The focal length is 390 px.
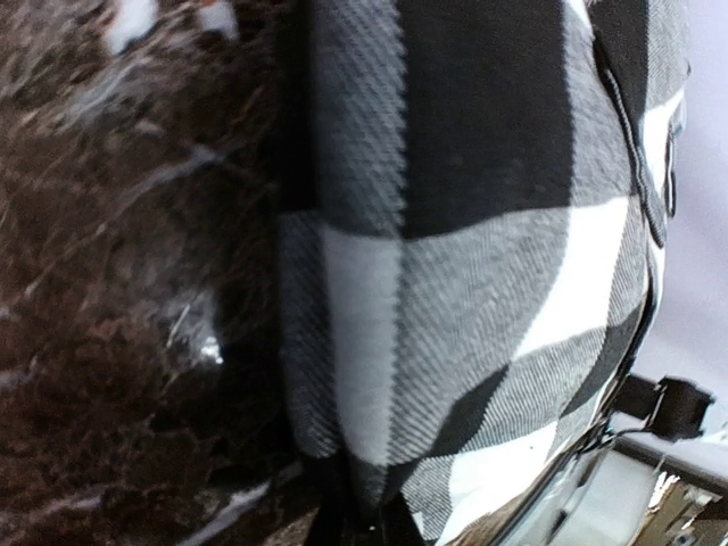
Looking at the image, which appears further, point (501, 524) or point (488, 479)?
point (501, 524)

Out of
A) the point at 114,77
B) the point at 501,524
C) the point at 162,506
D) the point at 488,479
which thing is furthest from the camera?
the point at 501,524

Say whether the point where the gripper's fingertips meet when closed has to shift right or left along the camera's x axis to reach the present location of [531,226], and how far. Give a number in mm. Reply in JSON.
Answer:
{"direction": "right", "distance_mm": 26}

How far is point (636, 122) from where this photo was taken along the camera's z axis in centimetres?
7.3

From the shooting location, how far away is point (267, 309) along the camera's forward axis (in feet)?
0.224

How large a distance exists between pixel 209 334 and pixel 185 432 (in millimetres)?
20

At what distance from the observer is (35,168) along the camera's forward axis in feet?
0.124

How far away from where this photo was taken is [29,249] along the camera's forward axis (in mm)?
39

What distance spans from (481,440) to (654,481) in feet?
2.838

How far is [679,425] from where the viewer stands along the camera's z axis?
36.2 centimetres

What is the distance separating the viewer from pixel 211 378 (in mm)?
63

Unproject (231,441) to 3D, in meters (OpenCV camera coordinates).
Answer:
(-0.024, 0.033, 0.069)

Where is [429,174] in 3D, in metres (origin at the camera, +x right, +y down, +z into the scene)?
(0.009, -0.012, 0.045)

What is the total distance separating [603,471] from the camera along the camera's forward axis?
2.139 ft

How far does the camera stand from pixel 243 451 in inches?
2.83

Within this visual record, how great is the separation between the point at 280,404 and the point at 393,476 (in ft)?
0.089

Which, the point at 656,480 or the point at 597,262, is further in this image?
the point at 656,480

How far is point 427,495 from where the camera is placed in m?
0.087

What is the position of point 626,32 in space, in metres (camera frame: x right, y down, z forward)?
(0.061, -0.054, 0.061)

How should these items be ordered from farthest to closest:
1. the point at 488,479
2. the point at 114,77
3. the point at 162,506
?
the point at 488,479 > the point at 162,506 > the point at 114,77

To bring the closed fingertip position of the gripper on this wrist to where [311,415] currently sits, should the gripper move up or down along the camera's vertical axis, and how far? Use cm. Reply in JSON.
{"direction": "up", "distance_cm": 3.1}

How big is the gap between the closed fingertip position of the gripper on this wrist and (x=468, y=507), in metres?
0.036

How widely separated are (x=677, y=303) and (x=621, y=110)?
71.5cm

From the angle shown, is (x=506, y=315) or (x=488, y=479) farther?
(x=488, y=479)

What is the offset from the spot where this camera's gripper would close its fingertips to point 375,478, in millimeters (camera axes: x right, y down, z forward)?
(1, -18, -30)
